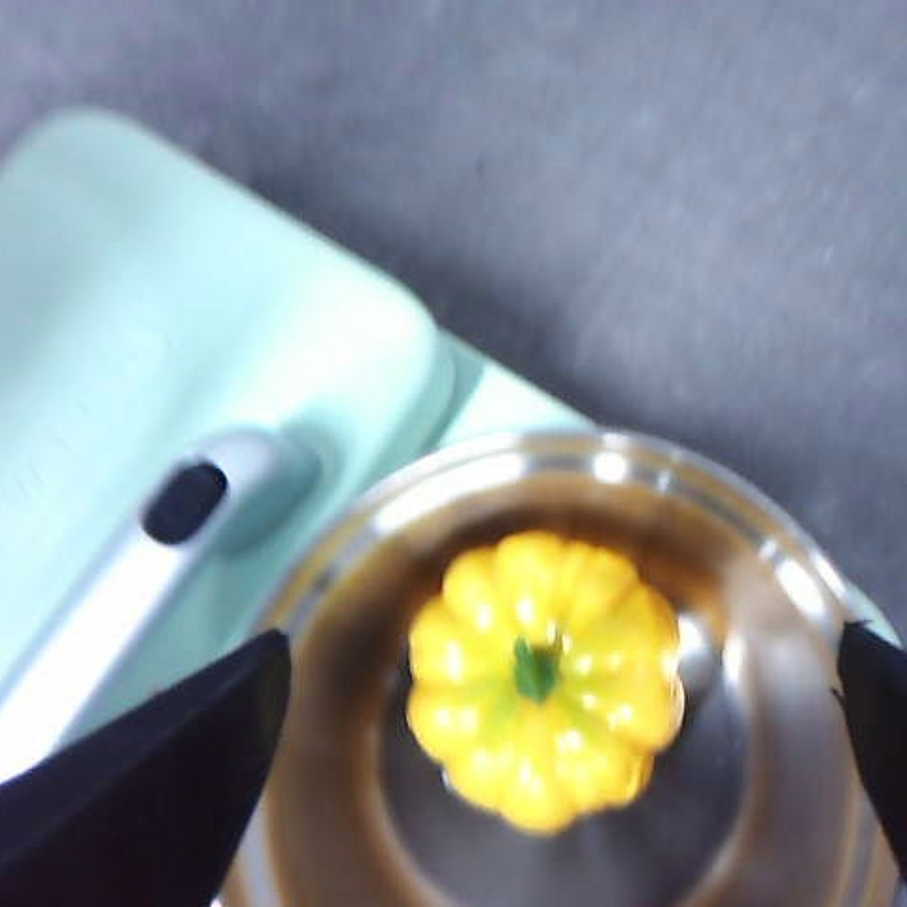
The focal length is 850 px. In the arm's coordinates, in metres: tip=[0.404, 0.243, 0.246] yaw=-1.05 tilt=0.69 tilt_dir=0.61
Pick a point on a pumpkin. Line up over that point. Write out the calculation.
Pumpkin: pixel (541, 679)
Going straight down, the gripper lands at: (589, 687)
Gap right in the image: about -0.012 m
Gap up in the image: about 0.003 m
Image right, in the arm's axes = (cos(yaw), sin(yaw)) = (cos(-1.05), sin(-1.05)) = (0.498, -0.867)
Image up, in the arm's axes = (-sin(yaw), cos(yaw)) = (0.867, 0.498)
Move = gap right * image right + gap up * image up = -0.012 * (0.498, -0.867) + 0.003 * (0.867, 0.498) = (-0.003, 0.012) m
New position = tip + move = (0.404, 0.243) + (-0.003, 0.012) = (0.401, 0.255) m
Distance to move = sqrt((-0.003)^2 + 0.012^2) = 0.012 m
Lined up before moving (within 0.02 m)? 0.012 < 0.02, so yes
